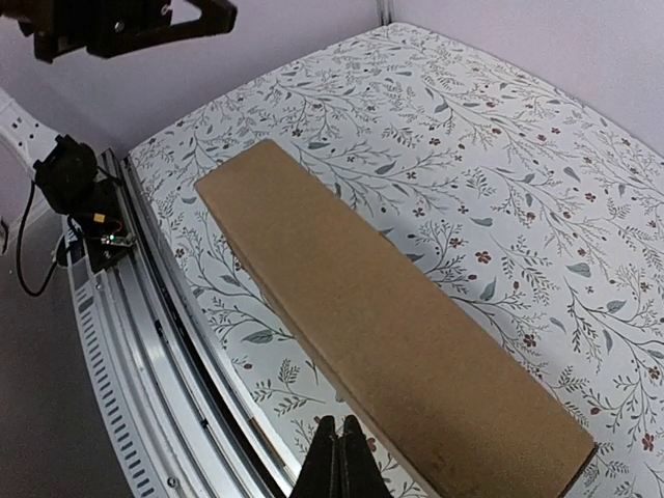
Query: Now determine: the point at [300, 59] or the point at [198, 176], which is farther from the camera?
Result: The point at [300, 59].
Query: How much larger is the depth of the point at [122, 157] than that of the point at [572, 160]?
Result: Around 19.8 cm.
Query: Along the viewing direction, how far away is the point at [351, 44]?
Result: Around 69.8 cm.
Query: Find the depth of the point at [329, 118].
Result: Around 53.5 cm.
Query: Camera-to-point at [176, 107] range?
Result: Around 63.7 cm.
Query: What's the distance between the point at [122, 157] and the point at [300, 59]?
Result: Around 42.5 cm.
